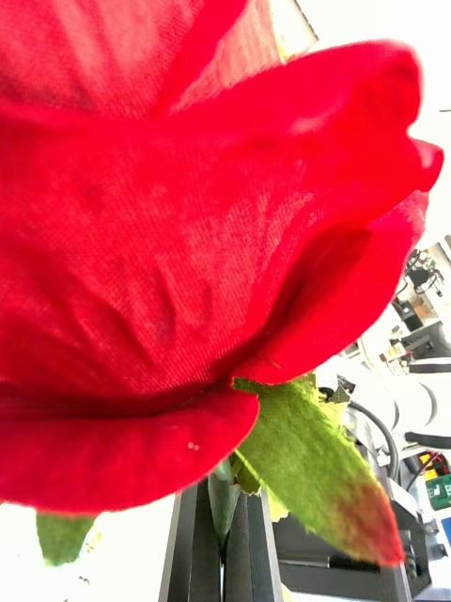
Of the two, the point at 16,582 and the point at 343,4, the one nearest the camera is the point at 16,582.
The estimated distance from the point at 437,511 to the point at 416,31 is 5.19 m.
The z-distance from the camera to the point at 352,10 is 3.97 m.
